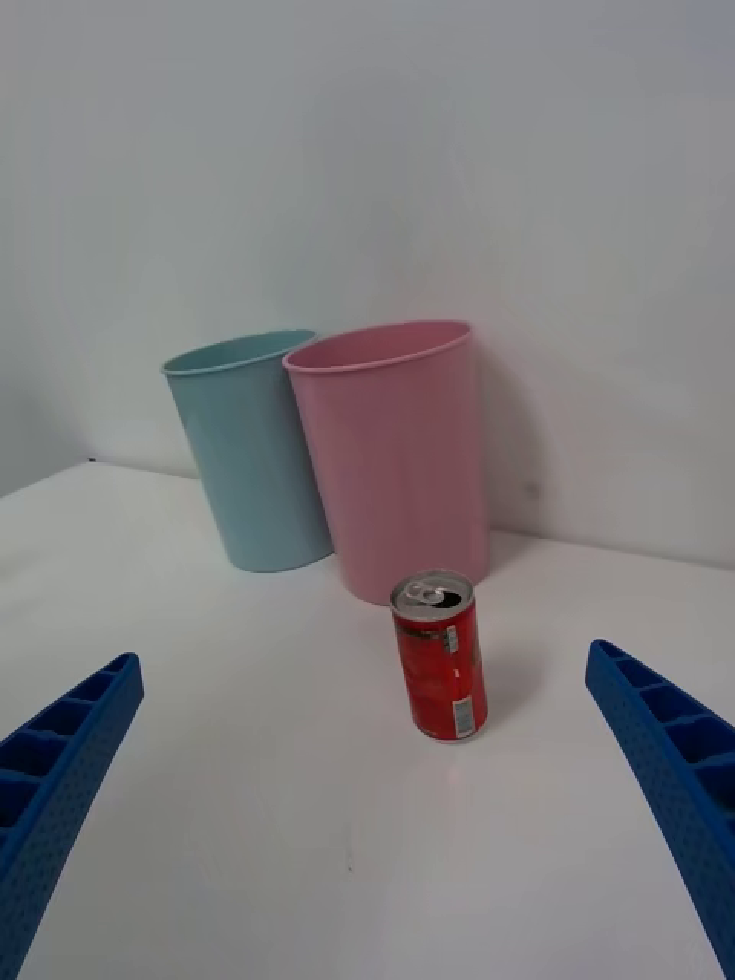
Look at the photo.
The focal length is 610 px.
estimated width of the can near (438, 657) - 50 millimetres
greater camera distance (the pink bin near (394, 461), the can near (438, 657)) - the pink bin
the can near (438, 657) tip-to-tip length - 112 millimetres
